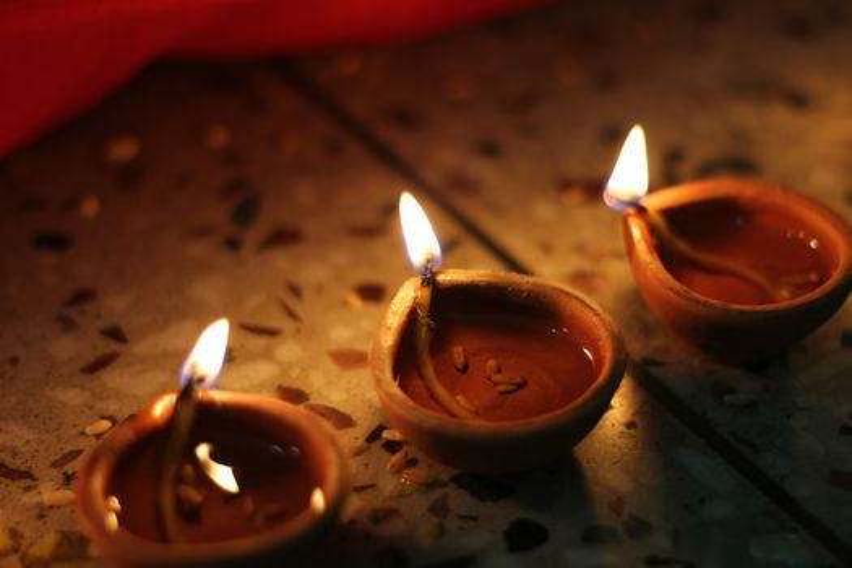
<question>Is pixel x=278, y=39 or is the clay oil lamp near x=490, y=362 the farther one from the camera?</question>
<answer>pixel x=278, y=39</answer>
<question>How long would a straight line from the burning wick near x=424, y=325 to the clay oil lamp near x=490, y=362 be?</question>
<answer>2.0 centimetres</answer>
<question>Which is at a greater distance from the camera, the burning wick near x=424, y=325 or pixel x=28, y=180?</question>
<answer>The more distant is pixel x=28, y=180.</answer>
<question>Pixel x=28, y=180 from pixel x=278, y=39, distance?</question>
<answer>Close to 9.5 centimetres.</answer>
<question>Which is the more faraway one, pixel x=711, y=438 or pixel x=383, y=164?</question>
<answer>Pixel x=383, y=164 lies farther out.</answer>
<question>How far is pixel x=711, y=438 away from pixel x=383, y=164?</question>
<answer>Estimated: 15.6 centimetres.</answer>
